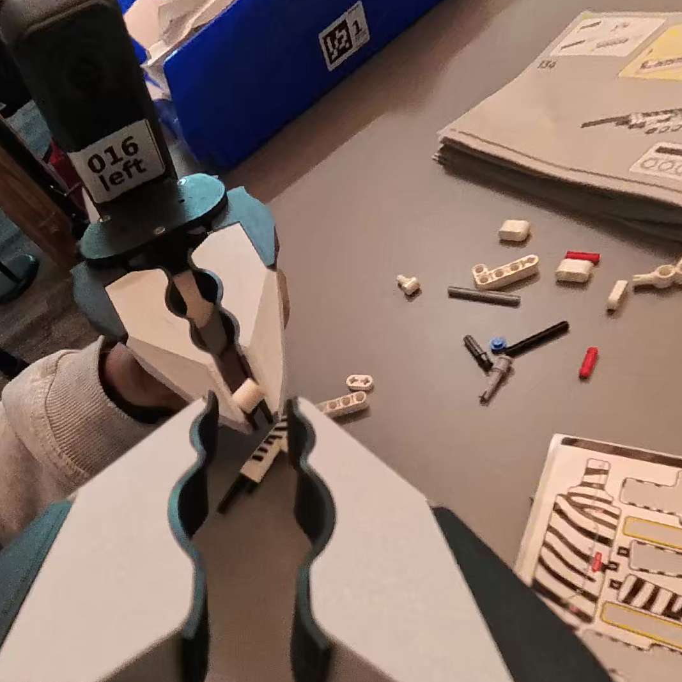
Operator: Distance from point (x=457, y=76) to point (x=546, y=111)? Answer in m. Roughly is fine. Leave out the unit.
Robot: 0.10
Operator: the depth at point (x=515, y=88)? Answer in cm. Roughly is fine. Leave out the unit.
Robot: 40
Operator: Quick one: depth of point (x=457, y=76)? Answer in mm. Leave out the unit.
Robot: 446
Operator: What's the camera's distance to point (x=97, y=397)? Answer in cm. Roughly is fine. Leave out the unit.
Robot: 28
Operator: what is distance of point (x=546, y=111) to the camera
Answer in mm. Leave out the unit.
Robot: 369
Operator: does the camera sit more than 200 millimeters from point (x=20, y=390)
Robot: yes
